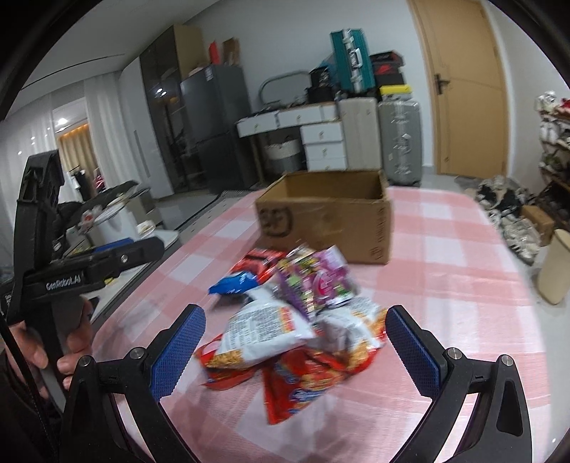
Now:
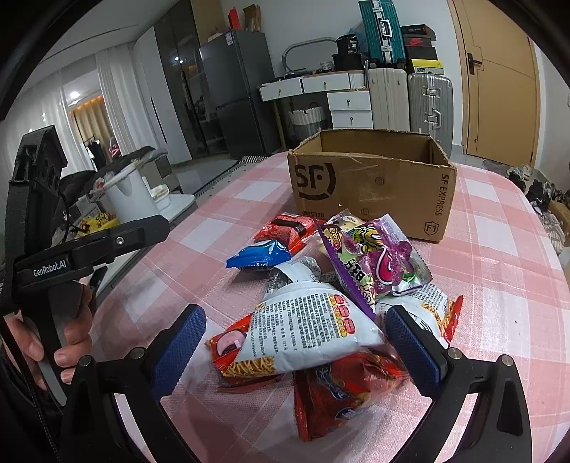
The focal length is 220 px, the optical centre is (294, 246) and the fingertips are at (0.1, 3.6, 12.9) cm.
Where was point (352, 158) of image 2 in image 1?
[302, 203]
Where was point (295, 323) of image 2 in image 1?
[255, 326]
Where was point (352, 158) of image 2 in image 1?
[302, 202]
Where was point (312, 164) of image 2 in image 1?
[273, 208]
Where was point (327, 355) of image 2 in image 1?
[277, 346]
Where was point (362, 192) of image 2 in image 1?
[315, 228]
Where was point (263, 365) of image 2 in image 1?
[233, 356]
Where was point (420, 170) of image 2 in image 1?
[358, 207]
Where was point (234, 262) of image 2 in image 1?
[215, 289]
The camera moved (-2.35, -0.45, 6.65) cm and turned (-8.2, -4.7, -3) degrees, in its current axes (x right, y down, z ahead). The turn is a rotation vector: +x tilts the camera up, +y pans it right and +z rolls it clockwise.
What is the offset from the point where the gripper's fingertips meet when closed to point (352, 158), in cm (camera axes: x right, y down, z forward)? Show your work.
Match in image 1: (302, 203)
Lens distortion: too large to triangulate
Depth ≈ 23.3 cm
Right of the camera ≈ 6.6 cm
Down from the camera ≈ -10.1 cm
Offset = (right, down, depth) - fingertips = (6.6, -10.1, 23.3) - (0.1, 3.6, 12.9) = (6.5, -13.7, 10.4) cm
Between the fingers? no
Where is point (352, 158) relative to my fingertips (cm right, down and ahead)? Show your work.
Match in image 1: (302, 202)
Lens distortion: too large to triangulate
Depth ≈ 23.3 cm
Right of the camera ≈ 6.7 cm
Down from the camera ≈ -10.2 cm
Offset = (right, down, depth) - fingertips = (6.7, -10.2, 23.3) - (0.1, 3.6, 12.9) = (6.6, -13.8, 10.4) cm
Between the fingers? no
